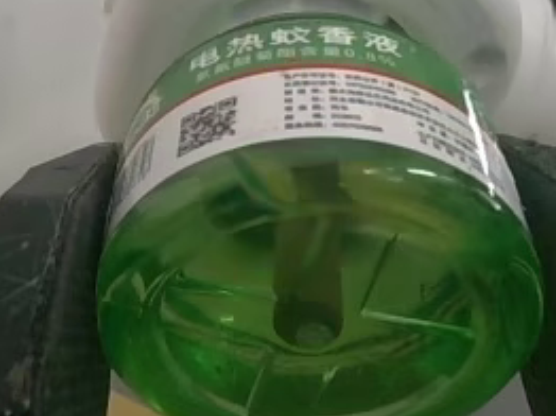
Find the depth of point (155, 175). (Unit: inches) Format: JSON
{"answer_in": 2.9}
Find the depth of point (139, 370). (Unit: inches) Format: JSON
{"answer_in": 3.3}
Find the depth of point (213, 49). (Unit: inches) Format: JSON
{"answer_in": 3.3}
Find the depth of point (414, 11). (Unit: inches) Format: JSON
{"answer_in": 4.0}
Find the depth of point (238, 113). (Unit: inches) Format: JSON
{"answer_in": 2.9}
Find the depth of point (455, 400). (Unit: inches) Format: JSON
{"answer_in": 3.5}
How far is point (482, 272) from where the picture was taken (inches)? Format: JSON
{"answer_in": 3.0}
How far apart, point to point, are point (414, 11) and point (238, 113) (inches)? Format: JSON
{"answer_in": 1.5}
